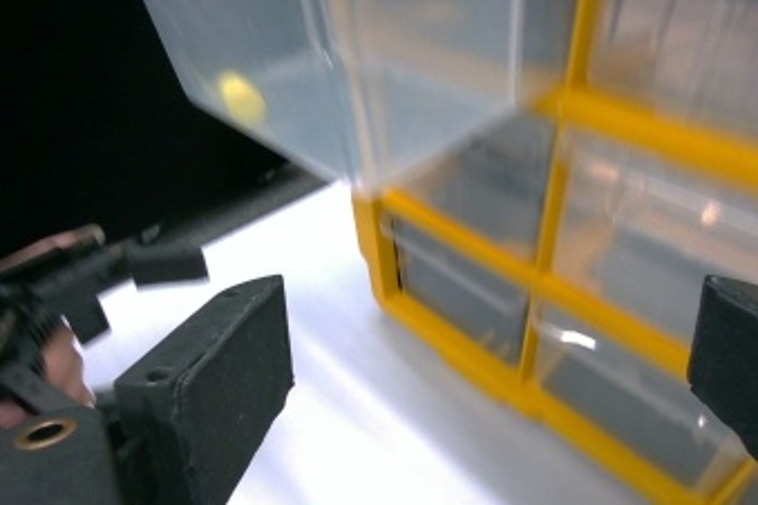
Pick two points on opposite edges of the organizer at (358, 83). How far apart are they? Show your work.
True size ≈ 13.2 cm
Edges: (188, 94), (537, 94)
Size in the image = 537 - 188 = 349 px
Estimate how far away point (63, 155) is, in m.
1.066
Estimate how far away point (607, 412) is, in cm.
27.7
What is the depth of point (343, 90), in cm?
12.5
